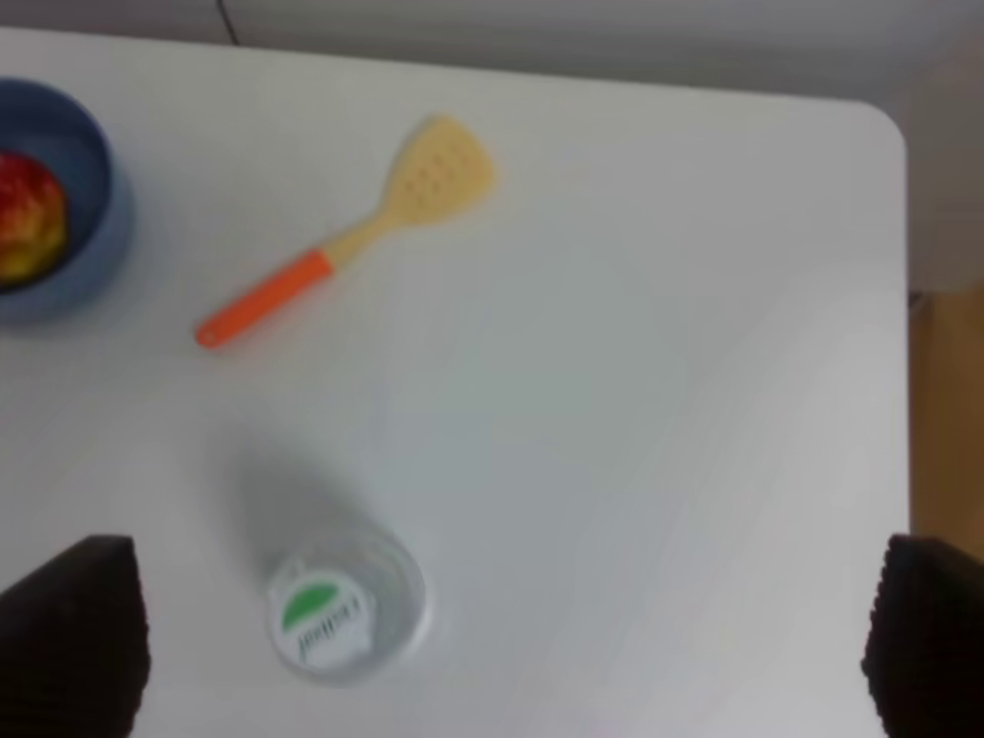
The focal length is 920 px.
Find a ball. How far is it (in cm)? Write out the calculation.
Position in the image: (31, 216)
Edge pixels: (34, 162), (34, 277)
Span in the image = 277 - 162 = 115 px
Actual span ~ 5.6 cm
Distance from the camera = focal length * actual span / span in the image = 920 * 5.6 / 115 = 44.8 cm
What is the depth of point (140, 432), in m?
0.474
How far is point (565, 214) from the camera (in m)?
0.512
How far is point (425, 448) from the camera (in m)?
0.481
